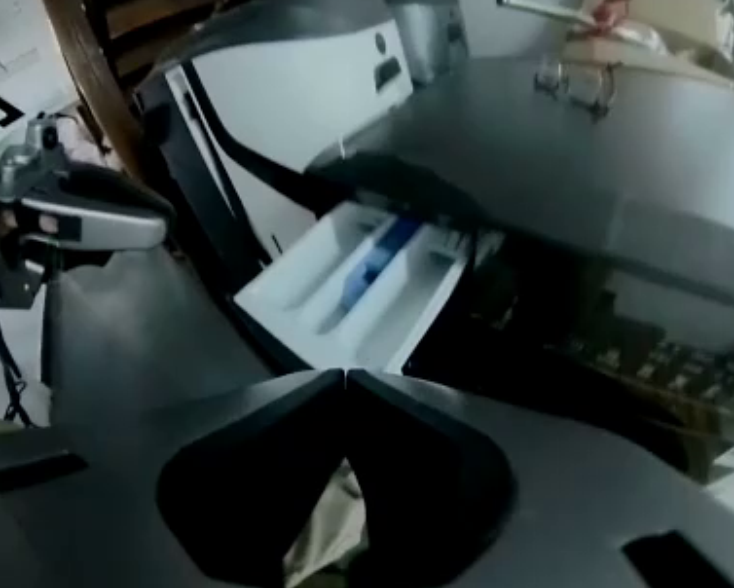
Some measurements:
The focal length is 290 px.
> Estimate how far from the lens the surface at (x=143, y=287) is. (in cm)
177.8 centimetres
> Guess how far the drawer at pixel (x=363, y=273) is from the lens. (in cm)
26.7 centimetres
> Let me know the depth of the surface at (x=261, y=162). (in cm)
54.1 centimetres
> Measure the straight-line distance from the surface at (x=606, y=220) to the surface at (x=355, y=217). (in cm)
22.6 centimetres
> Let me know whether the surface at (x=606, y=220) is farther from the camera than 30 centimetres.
no
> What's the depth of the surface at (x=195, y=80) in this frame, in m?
0.424 metres
